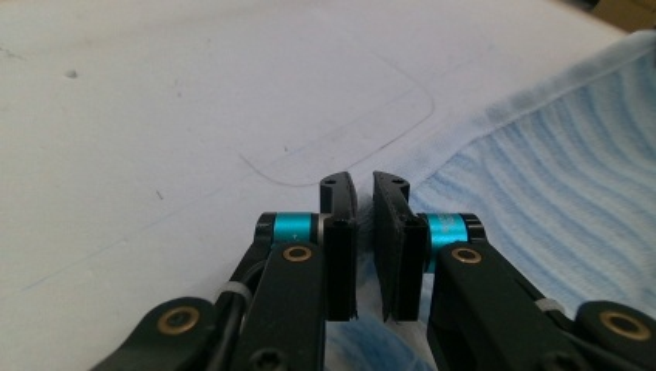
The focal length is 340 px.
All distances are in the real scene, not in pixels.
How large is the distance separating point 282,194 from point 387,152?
0.07 m

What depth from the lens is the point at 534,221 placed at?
16.8 centimetres

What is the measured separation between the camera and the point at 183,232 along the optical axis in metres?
0.14

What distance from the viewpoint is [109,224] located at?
0.14m

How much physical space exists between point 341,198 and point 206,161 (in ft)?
0.33

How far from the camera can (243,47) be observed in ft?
0.77

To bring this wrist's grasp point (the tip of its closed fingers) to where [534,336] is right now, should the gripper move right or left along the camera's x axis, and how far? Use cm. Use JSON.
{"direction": "right", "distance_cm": 2.1}

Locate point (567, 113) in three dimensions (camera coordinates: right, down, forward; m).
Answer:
(0.148, -0.045, 0.207)

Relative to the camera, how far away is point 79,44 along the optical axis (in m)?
0.20

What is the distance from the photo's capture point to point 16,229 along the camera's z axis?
128 mm

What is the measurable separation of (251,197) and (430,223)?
9.7 cm

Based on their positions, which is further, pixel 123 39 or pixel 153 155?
pixel 123 39

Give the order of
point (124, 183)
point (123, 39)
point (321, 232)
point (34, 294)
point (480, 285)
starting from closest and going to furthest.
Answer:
point (480, 285), point (321, 232), point (34, 294), point (124, 183), point (123, 39)

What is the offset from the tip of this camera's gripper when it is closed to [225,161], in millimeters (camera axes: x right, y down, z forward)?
(-61, -19, 54)

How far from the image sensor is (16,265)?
0.394 feet

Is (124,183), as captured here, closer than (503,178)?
Yes

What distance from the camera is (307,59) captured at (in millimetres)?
239

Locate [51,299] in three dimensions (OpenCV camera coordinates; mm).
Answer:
(-96, 39, 115)

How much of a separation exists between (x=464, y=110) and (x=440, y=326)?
198mm

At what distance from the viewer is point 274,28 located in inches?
10.14

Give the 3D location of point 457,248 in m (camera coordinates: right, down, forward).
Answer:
(0.028, 0.014, 0.073)

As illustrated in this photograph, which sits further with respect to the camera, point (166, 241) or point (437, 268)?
point (166, 241)

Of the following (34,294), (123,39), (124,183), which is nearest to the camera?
(34,294)

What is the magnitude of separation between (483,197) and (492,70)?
6.38 inches

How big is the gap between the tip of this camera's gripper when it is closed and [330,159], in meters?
0.07

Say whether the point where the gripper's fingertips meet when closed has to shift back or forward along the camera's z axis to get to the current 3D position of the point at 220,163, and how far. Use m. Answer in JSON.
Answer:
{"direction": "forward", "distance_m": 0.053}

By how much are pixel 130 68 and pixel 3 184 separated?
93mm
